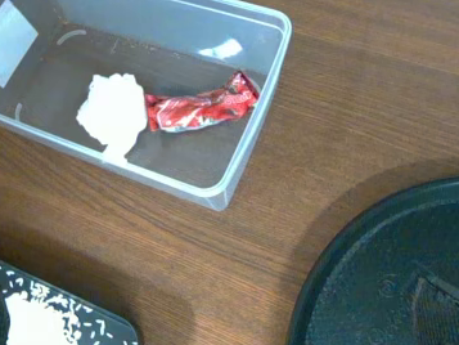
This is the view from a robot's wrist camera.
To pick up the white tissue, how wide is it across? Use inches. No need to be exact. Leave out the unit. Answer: 3
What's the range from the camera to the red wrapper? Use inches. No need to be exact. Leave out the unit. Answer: 17
